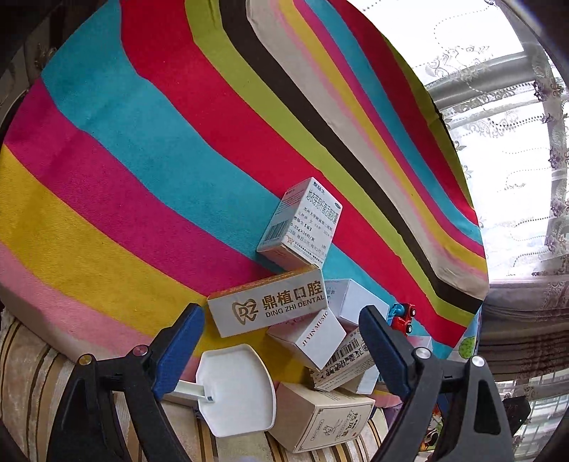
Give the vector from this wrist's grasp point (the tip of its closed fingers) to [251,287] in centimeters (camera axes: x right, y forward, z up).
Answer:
(-1.8, 0.9, 0.8)

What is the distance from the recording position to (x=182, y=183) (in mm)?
145

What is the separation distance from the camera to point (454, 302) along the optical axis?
1.447ft

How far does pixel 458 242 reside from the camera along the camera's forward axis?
1.558 feet

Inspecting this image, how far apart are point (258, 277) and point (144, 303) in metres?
0.091

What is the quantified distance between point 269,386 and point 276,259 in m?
0.094

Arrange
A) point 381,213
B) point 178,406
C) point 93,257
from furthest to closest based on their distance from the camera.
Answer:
1. point 381,213
2. point 178,406
3. point 93,257

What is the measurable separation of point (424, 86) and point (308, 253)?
0.504 metres

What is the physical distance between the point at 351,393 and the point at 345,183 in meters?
0.246

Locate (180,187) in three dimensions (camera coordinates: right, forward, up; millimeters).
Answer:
(-73, 144, 42)

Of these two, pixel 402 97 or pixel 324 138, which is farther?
pixel 402 97

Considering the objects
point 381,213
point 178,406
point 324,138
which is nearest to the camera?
point 178,406

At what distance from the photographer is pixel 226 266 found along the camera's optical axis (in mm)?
161

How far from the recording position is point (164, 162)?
0.132 m

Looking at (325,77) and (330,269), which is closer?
(330,269)

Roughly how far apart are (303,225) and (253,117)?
12.3 centimetres

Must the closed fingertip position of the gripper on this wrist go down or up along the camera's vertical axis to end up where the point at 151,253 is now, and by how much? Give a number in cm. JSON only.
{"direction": "up", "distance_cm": 2.9}

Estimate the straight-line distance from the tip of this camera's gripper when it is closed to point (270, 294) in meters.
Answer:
0.011

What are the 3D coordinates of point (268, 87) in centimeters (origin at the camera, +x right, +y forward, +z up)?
(-1.4, 19.5, 17.3)

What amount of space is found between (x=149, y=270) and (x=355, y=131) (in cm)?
33.7

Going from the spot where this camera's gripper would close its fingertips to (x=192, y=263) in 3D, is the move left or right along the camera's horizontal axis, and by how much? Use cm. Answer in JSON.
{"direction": "left", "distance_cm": 6.2}

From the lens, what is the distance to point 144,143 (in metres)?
0.117

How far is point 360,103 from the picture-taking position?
31.8 cm

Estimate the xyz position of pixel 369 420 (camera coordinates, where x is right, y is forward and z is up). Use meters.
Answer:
(0.127, 0.218, -0.250)

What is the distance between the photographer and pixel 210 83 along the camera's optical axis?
0.489 feet

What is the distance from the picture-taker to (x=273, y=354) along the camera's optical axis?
17.0 cm

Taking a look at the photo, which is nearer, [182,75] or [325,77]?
[182,75]
